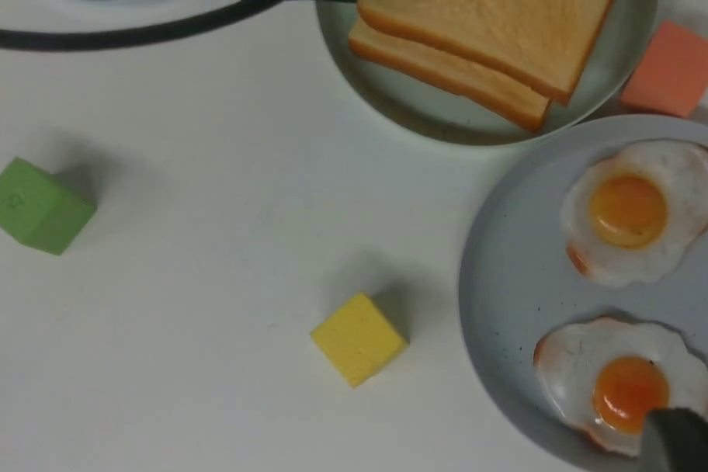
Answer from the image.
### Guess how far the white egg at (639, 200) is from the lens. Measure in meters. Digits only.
0.373

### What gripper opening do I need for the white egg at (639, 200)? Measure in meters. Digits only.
0.090

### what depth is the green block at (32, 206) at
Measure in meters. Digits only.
0.366

